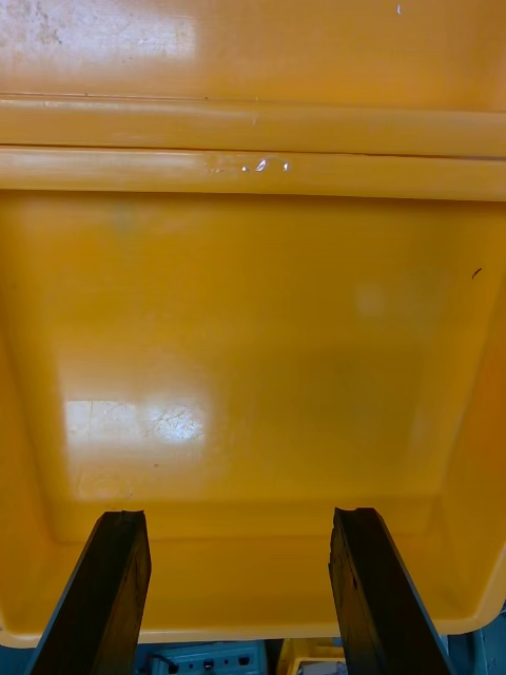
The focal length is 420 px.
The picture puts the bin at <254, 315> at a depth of 248 millimeters.
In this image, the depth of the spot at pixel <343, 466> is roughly 299 millimeters.
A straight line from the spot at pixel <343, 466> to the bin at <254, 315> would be 136 millimeters long.
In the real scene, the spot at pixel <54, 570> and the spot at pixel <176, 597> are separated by 94 millimeters, point to point.
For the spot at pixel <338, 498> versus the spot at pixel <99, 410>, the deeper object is the spot at pixel <338, 498>.
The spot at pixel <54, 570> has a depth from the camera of 301 millimeters.
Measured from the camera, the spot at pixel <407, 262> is 238 millimeters away.
